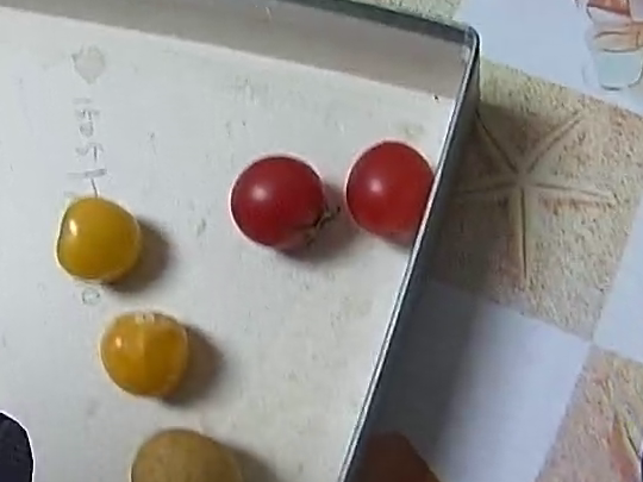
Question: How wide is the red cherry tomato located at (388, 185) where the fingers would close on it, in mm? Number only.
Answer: 21

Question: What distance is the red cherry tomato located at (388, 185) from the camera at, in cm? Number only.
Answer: 17.3

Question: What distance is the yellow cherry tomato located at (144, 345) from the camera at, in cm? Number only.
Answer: 16.8

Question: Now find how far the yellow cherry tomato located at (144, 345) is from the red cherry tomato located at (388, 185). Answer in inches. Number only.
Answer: 2.7

